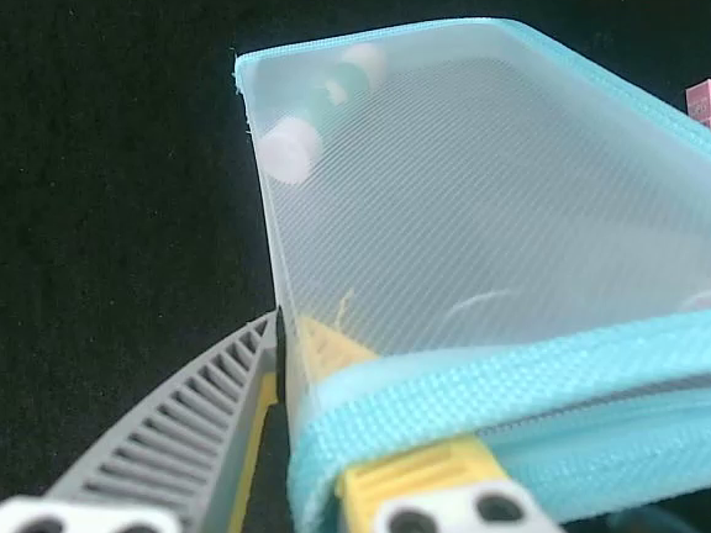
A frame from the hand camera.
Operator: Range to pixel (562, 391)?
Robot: Around 9.1 centimetres
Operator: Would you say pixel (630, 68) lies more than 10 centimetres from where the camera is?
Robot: Yes
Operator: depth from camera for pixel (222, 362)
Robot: Around 11.3 centimetres
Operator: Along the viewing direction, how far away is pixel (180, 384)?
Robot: Around 10.3 centimetres
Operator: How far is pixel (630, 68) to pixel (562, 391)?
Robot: Around 22.4 centimetres
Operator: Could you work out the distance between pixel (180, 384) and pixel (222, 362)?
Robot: Around 1.1 centimetres
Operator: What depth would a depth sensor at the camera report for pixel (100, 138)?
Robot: Around 25.2 centimetres
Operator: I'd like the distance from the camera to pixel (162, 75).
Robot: Around 25.2 centimetres
